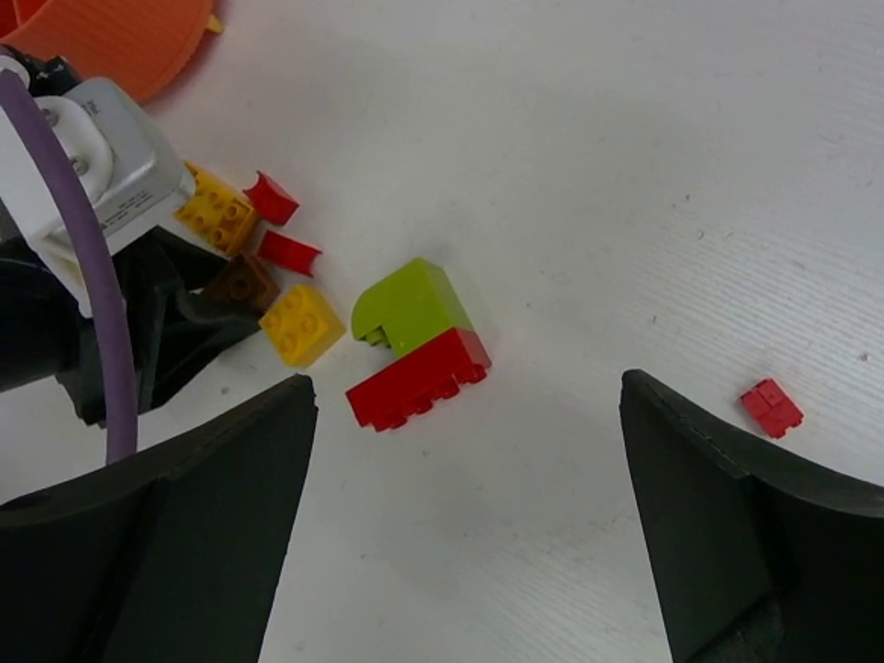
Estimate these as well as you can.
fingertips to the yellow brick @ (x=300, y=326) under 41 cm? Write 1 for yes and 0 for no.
1
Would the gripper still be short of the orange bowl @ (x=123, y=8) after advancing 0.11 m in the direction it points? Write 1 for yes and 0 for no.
1
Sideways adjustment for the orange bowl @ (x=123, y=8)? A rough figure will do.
About 0.19 m left, I think.
